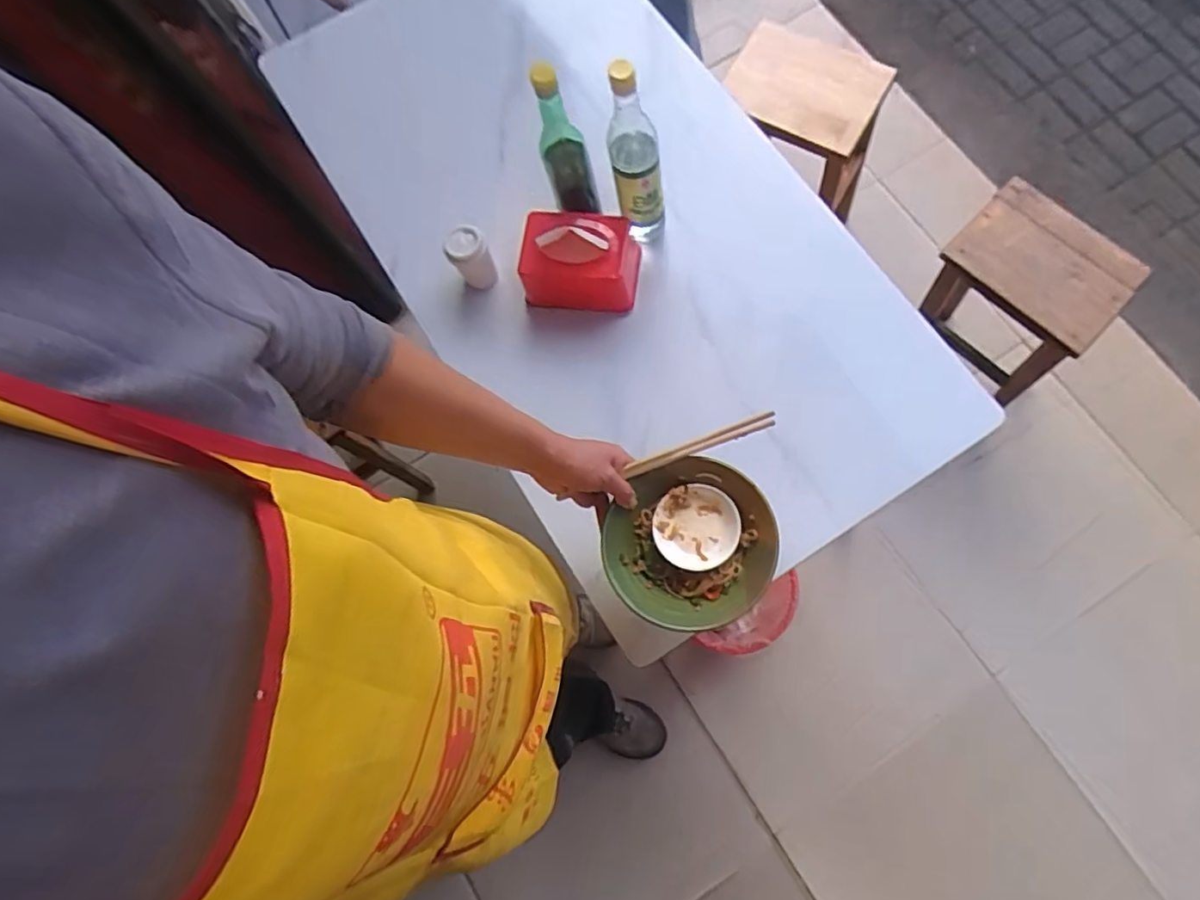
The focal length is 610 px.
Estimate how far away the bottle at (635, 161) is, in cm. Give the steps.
Endpoints: (617, 58), (651, 243)
Real size ~ 24.5 cm
Apparent size = sqrt((651 - 617)**2 + (243 - 58)**2) = 188 px
Distance from the camera = focal length * real size / apparent size = 610 * 24.5 / 188 = 79.5 cm
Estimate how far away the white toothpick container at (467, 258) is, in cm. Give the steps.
Endpoints: (454, 229), (490, 289)
Real size ~ 10.1 cm
Apparent size = sqrt((490 - 454)**2 + (289 - 229)**2) = 70 px
Distance from the camera = focal length * real size / apparent size = 610 * 10.1 / 70 = 88.0 cm
